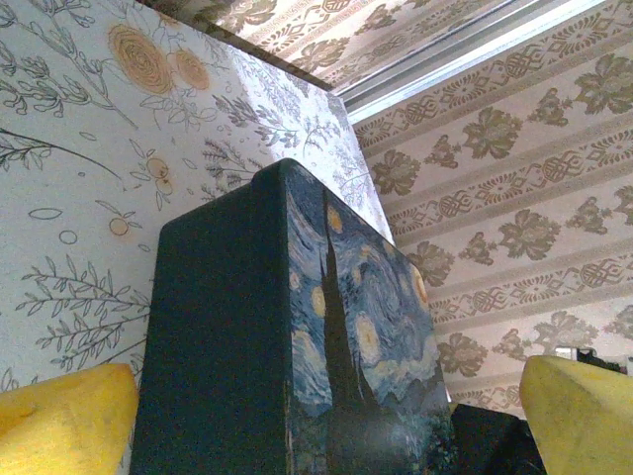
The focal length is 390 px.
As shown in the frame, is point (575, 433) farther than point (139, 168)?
No

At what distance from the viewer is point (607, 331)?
480mm

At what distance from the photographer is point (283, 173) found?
0.154 m

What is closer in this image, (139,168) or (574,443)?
(574,443)

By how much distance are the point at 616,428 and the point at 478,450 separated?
199 mm

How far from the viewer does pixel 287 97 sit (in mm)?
364

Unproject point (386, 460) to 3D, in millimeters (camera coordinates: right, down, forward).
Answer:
(26, 88, 151)

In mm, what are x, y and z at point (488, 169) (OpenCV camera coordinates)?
(224, -91, 511)

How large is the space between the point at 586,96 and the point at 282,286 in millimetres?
498

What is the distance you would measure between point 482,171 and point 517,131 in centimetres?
6.5

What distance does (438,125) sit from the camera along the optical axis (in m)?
0.528

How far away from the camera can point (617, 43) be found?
1.432 feet

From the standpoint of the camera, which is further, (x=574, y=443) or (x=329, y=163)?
(x=329, y=163)

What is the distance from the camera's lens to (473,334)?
0.549 meters

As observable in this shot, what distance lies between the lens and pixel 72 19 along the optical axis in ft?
0.590

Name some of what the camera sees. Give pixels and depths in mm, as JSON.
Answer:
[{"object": "blue tin", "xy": [297, 346], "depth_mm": 124}]

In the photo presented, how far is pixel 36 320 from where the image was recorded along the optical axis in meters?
0.129

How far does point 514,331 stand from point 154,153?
51.0cm
